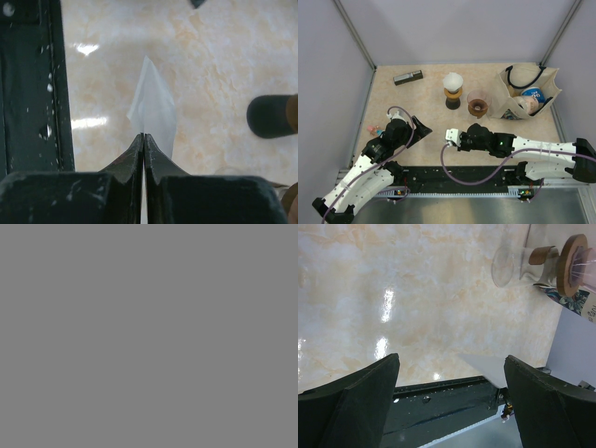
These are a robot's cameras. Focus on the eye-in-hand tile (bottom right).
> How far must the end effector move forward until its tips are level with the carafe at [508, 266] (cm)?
Moving straight along its axis, the tool tip reaches the level of the carafe at [508, 266] after 31.1 cm.
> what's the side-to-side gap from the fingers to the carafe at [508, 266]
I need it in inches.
The left-right offset of the carafe at [508, 266] with respect to the end effector is 5.2 in right.
